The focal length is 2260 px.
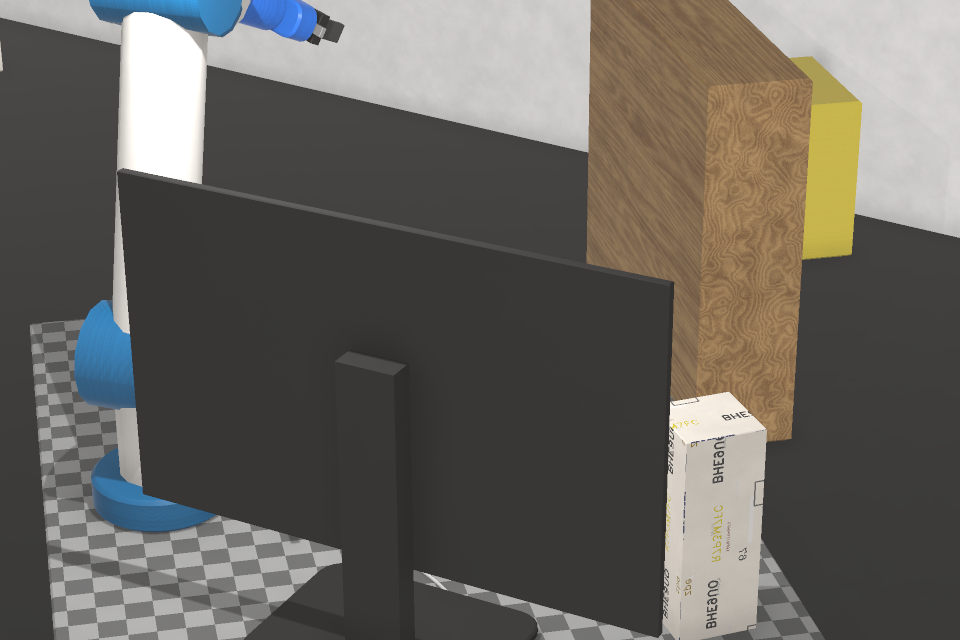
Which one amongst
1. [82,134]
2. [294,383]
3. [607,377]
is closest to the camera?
[607,377]

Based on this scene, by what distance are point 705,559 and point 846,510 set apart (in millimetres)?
1563

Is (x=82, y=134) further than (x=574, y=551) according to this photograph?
Yes

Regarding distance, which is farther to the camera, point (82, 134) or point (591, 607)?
point (82, 134)

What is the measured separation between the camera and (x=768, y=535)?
11.077ft

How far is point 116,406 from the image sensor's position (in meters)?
2.111

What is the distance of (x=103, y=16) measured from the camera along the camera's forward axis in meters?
2.036

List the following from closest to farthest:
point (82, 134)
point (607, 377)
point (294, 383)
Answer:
1. point (607, 377)
2. point (294, 383)
3. point (82, 134)

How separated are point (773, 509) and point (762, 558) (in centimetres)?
138.0

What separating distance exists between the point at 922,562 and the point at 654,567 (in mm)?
1609

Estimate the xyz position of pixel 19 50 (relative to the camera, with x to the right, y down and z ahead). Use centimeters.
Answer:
(-110.8, -64.9, 543.4)

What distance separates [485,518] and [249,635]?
25.4 cm

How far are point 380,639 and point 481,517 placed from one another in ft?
0.512

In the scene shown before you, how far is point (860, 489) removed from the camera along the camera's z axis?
3499 mm

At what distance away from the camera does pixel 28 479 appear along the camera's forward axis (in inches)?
139.47

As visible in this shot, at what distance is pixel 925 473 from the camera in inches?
139.50

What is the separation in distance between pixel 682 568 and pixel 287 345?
0.385 meters

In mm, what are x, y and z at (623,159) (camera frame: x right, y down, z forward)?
(246, -275, 3869)

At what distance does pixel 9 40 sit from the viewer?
18.053 ft

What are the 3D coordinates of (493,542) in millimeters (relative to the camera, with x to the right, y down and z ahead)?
(11, 183, 1855)

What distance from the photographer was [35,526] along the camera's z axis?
11.195 feet

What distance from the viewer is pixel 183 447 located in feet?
6.495
